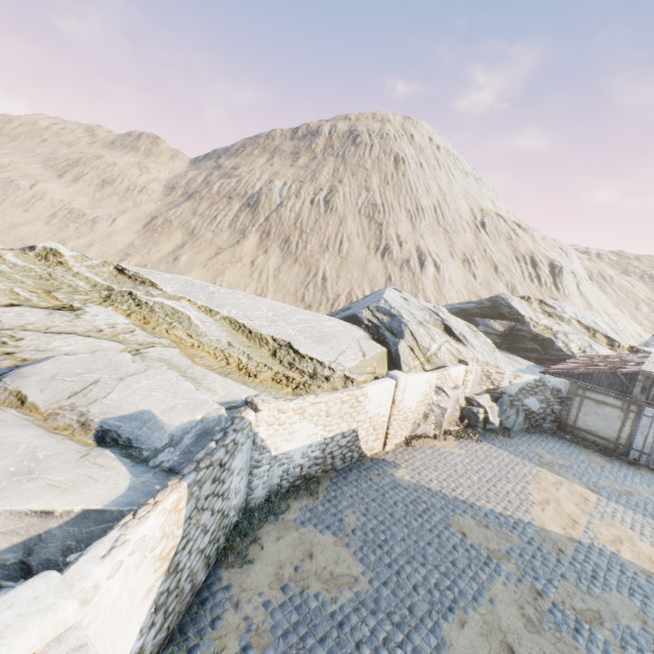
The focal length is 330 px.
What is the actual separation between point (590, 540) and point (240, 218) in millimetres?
57951

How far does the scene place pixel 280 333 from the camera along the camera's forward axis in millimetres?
14703

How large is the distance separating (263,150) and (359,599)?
88467 mm

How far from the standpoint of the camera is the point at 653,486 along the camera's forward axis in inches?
547

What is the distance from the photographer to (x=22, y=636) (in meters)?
3.05

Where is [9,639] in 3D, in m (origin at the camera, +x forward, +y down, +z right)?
(3.00, 2.87, -2.91)

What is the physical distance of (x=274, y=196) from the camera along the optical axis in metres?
59.4

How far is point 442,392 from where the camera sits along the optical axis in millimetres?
15578

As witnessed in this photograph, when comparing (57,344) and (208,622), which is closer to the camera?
(208,622)

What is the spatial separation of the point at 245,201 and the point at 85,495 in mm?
61691

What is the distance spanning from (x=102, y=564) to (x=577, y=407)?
825 inches

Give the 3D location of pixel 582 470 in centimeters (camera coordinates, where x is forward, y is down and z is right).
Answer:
(1437, 631, 1125)

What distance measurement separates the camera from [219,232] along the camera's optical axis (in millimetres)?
54500

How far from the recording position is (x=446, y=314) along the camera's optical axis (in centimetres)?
2431

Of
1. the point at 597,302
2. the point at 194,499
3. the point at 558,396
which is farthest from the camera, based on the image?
the point at 597,302

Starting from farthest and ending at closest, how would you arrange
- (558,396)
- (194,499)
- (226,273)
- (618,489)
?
(226,273)
(558,396)
(618,489)
(194,499)

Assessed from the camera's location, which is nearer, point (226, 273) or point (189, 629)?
point (189, 629)

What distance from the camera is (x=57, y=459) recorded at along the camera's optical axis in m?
5.76

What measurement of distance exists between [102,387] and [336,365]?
8.96 metres

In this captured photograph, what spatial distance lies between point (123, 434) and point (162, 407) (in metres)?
0.96

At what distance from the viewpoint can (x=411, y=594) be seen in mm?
7500

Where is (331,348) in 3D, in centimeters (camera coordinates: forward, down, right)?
(1559, 105, 22)

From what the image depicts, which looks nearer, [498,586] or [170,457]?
[170,457]
